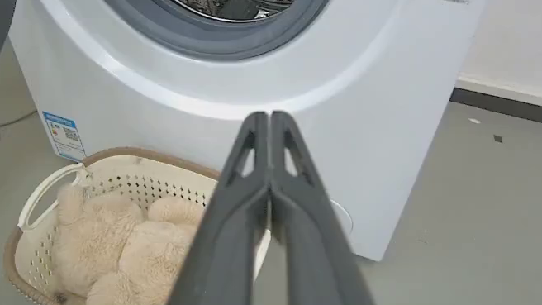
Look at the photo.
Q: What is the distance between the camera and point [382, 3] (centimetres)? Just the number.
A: 38.8
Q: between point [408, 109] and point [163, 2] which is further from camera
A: point [163, 2]
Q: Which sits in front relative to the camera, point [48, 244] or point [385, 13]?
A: point [385, 13]
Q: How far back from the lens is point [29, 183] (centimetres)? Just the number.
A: 75.6
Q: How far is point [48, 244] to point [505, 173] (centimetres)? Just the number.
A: 82.1
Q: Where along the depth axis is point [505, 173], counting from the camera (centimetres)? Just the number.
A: 83.3
